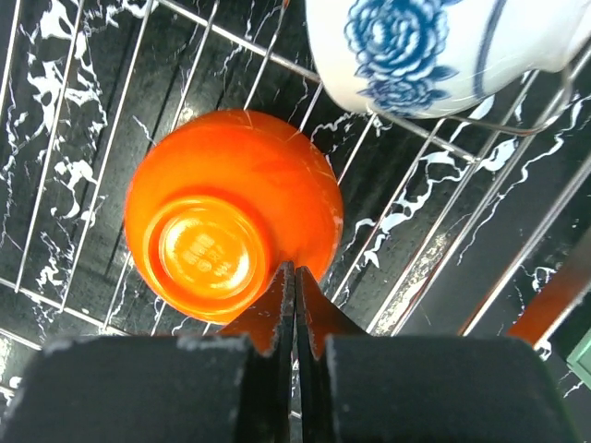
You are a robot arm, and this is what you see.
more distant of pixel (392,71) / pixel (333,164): pixel (333,164)
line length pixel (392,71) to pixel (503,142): 0.136 m
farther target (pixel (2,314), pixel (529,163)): pixel (2,314)
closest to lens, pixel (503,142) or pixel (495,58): pixel (495,58)
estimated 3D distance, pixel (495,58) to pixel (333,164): 0.125 m
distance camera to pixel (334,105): 0.204 m
